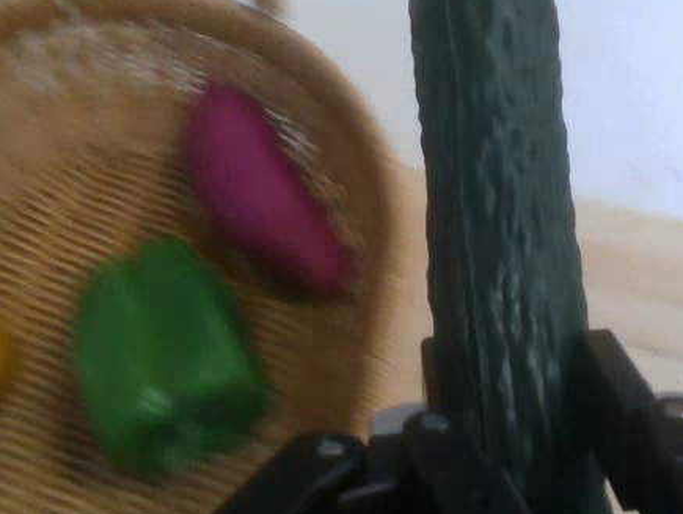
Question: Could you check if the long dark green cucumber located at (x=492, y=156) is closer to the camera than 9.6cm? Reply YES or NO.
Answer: NO

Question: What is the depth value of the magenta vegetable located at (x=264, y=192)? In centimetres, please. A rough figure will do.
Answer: 41cm

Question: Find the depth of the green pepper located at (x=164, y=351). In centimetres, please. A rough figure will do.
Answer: 36cm

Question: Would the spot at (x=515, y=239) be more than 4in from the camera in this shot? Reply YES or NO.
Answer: YES

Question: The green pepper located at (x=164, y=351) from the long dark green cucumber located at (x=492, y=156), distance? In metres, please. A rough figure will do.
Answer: 0.22m

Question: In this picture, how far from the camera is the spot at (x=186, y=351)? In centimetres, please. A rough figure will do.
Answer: 37cm

